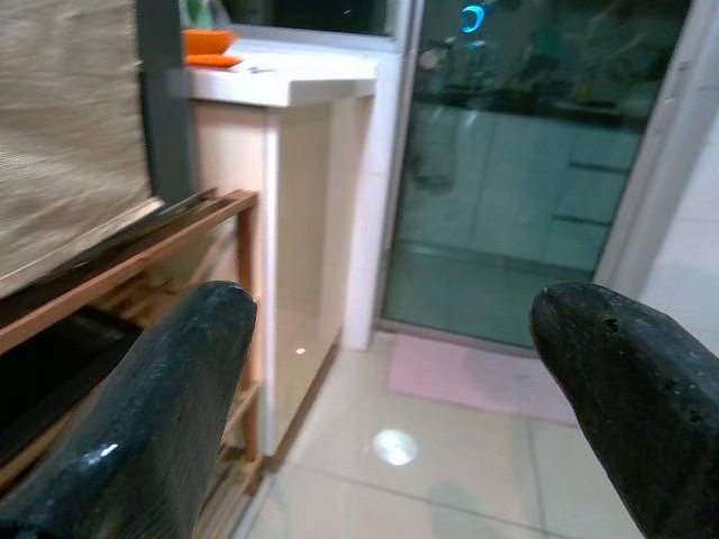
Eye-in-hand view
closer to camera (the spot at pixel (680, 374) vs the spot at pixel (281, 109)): spot at pixel (680, 374)
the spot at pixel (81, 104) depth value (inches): 14
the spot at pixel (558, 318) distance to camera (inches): 3
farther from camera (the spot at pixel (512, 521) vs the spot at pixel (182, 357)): spot at pixel (512, 521)
